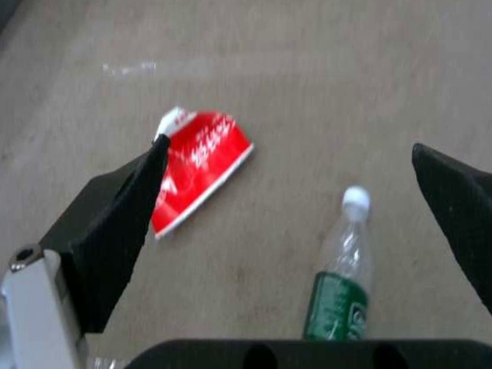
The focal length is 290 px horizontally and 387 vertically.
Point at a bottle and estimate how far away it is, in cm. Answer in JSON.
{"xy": [337, 315], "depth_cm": 26.4}
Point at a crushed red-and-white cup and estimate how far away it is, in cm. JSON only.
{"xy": [209, 146], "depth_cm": 41.0}
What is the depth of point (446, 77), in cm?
43.5
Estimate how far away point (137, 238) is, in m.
0.10
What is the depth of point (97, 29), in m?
0.68
